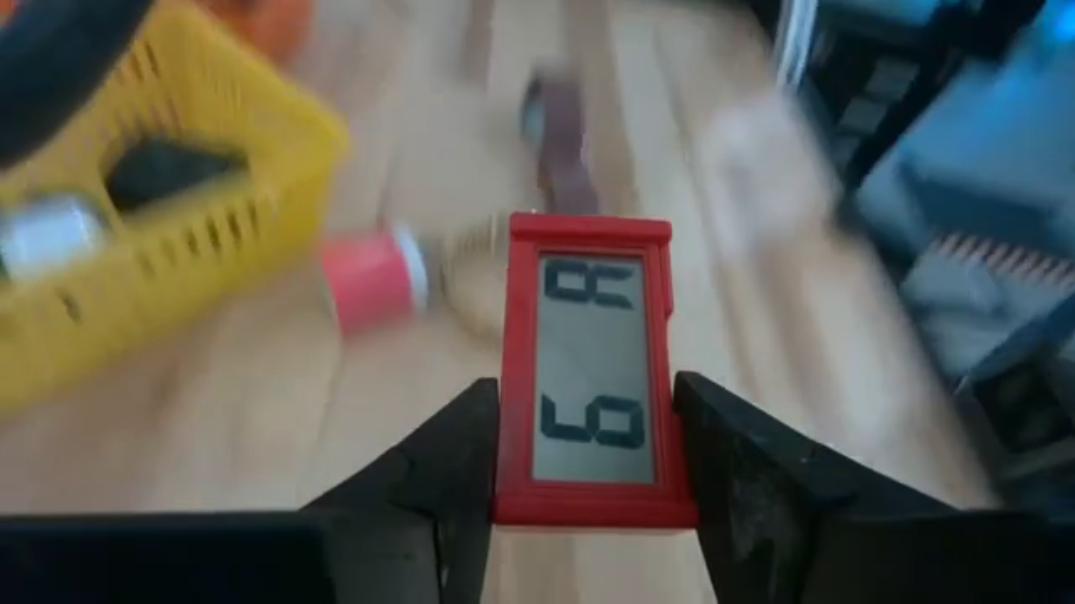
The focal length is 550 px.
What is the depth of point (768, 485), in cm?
7.0
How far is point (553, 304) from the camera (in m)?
0.11
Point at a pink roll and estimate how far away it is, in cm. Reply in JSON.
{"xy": [373, 279], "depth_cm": 19.6}
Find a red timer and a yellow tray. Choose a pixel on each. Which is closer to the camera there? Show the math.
Red timer: pixel (588, 373), depth ≈ 10.2 cm
Yellow tray: pixel (126, 252), depth ≈ 14.9 cm
Depths: 10.2 < 14.9
Answer: red timer
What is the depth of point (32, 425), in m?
0.17
